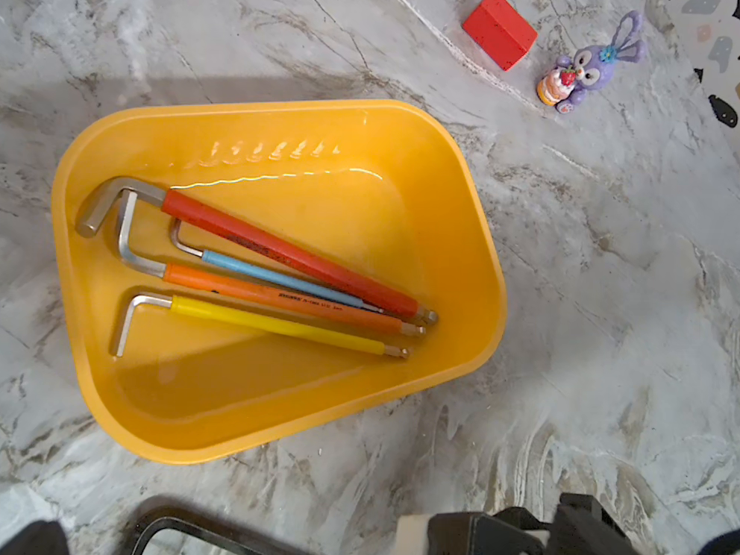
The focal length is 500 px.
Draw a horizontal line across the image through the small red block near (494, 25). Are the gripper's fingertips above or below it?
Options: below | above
below
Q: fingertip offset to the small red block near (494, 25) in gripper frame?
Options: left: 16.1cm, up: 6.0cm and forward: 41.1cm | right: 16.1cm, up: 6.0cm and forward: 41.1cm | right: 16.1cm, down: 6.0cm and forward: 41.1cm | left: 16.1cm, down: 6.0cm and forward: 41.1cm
right: 16.1cm, up: 6.0cm and forward: 41.1cm
